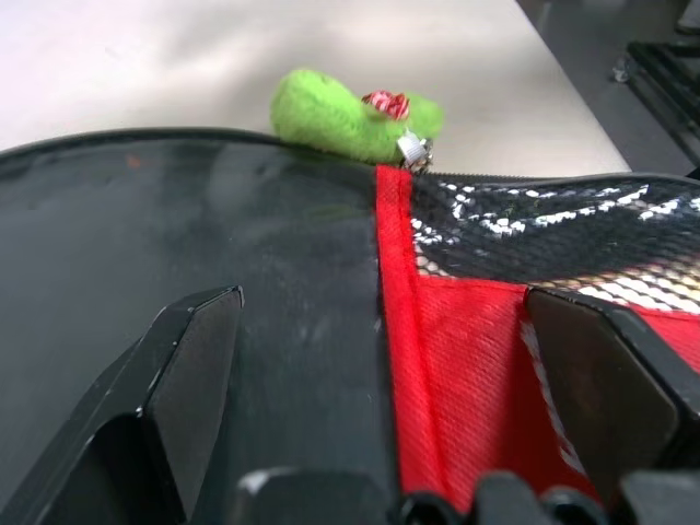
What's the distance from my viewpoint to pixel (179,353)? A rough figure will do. 3 inches
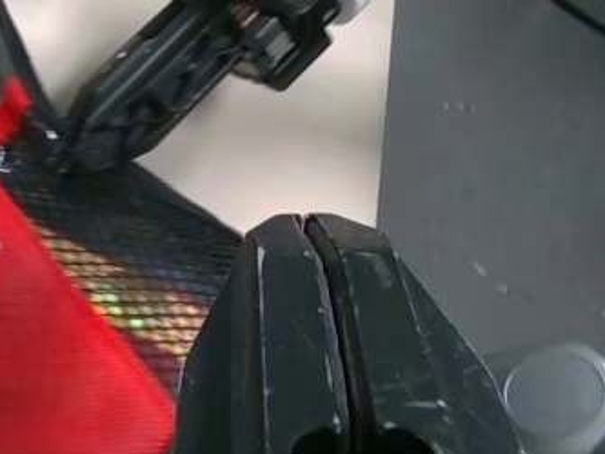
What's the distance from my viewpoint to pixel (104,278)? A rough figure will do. 9 inches
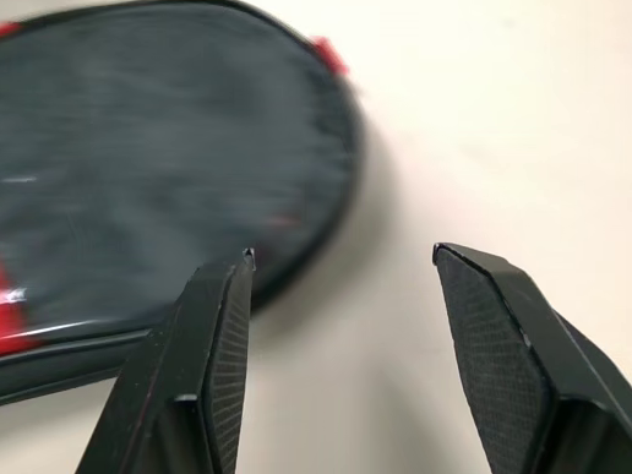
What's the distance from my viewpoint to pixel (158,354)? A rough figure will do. 3 inches
